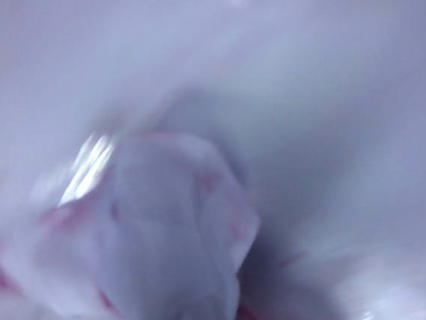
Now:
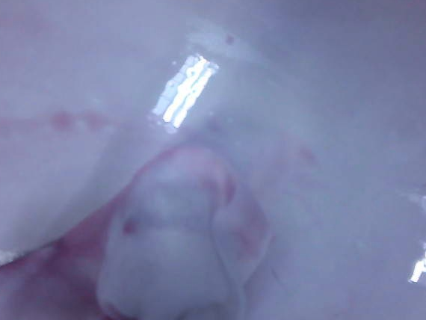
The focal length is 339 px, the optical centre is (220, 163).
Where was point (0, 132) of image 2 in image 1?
out of view
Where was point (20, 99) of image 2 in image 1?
out of view
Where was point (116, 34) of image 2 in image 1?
out of view
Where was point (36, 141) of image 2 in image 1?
out of view
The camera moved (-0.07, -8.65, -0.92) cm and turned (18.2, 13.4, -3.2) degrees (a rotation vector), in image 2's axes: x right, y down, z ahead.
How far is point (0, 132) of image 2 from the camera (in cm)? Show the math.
In image 1: out of view, so can't triangulate
Depth: about 9.9 cm
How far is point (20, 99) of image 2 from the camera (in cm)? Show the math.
In image 1: out of view, so can't triangulate
Depth: about 9.8 cm
